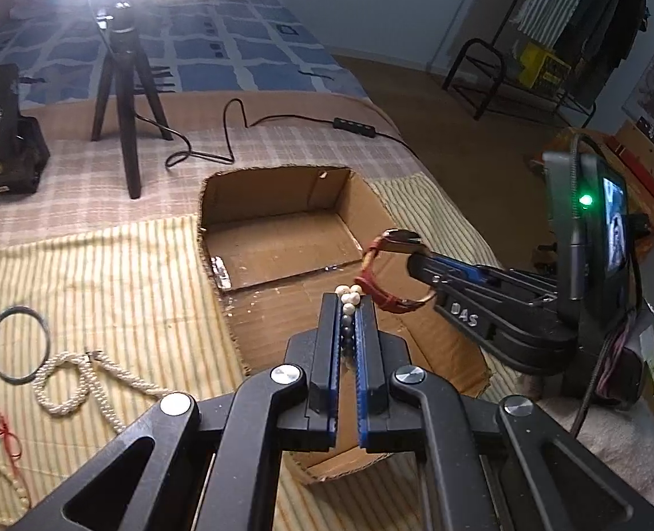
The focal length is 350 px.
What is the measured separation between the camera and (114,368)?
22.9 centimetres

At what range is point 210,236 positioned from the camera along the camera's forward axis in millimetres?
327

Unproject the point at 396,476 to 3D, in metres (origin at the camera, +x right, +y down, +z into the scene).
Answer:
(0.053, 0.175, 0.247)

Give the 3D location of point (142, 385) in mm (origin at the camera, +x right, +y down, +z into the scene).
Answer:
(-139, 95, 232)

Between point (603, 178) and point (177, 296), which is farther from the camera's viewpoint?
point (177, 296)

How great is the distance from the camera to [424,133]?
1.354 m

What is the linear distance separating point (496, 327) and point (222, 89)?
0.563 m

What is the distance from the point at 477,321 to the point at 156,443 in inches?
5.62

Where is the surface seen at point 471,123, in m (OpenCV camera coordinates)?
(0.734, -0.702, 1.574)

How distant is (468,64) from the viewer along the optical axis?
1.890m

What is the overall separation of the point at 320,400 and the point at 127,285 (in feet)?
0.871

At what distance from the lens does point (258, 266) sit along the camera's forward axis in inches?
12.77

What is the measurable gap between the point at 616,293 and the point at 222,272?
0.292 metres

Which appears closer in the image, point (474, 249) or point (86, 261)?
point (86, 261)

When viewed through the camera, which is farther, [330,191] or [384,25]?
[384,25]

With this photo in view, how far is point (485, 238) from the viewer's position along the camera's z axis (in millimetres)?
1048

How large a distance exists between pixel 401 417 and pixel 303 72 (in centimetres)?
73.5

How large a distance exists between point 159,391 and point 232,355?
6.8 centimetres

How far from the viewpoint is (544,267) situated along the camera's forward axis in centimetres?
100.5

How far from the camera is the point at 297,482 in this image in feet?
0.747

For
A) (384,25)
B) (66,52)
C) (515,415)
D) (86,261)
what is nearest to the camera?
(515,415)

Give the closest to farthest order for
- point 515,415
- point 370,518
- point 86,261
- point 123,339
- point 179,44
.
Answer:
point 515,415, point 370,518, point 123,339, point 86,261, point 179,44

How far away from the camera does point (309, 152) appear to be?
0.463 meters
